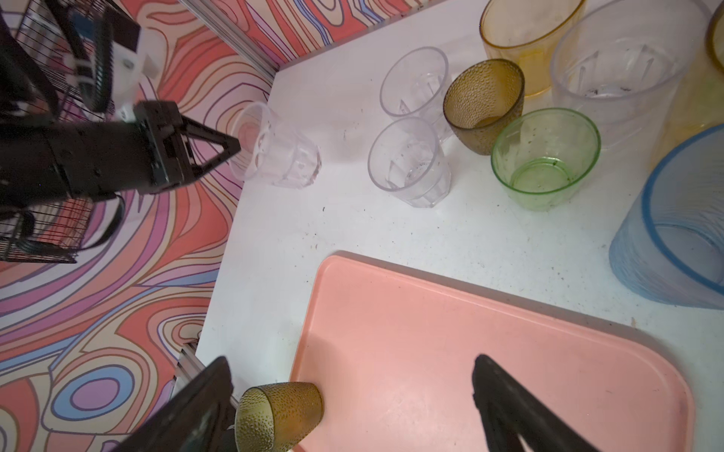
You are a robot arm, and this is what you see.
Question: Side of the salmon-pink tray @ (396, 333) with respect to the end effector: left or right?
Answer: right

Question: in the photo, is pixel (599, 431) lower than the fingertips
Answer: yes

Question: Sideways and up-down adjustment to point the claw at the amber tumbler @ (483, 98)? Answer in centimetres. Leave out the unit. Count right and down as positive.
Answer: [+16.4, -7.9]

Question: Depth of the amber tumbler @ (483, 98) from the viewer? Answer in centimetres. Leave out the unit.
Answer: 29.7

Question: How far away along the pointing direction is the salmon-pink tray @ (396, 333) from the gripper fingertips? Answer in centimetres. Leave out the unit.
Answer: 16.8

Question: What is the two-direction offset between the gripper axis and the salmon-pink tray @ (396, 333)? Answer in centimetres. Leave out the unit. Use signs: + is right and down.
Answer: [+6.5, +17.3]

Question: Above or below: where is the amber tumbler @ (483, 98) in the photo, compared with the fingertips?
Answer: above

